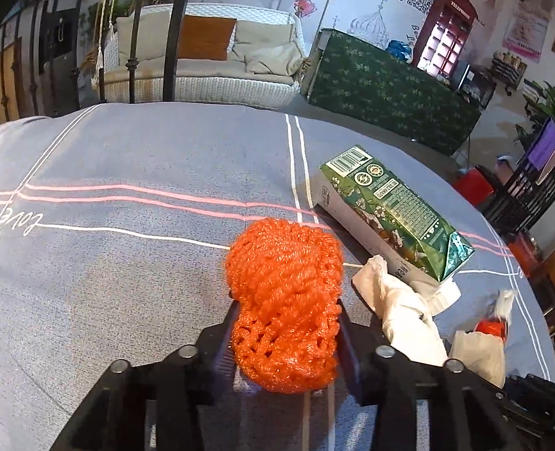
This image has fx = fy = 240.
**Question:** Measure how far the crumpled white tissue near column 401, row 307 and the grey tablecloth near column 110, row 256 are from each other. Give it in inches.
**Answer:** 7.3 inches.

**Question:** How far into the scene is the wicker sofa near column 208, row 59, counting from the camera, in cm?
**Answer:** 114.2 centimetres.

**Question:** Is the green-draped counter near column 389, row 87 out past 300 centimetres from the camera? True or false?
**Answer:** False.

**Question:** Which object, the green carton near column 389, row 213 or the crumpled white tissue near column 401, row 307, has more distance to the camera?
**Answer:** The green carton.

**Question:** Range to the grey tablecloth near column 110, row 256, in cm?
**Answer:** 13.0 centimetres.

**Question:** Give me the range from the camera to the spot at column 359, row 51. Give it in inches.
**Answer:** 59.5 inches.

